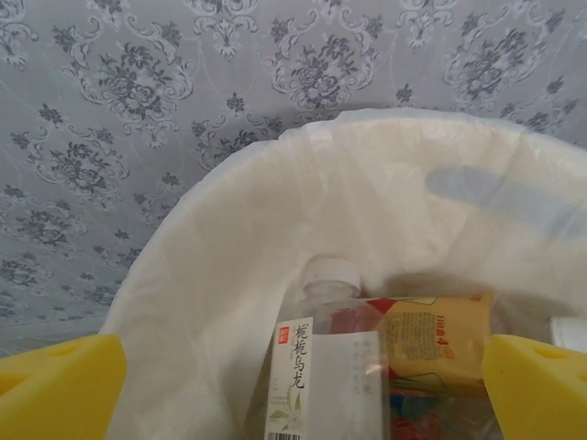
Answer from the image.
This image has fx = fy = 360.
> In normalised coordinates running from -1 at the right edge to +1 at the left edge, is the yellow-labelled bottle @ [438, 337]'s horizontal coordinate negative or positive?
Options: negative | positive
negative
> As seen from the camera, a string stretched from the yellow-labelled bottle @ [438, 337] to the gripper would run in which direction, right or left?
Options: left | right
left
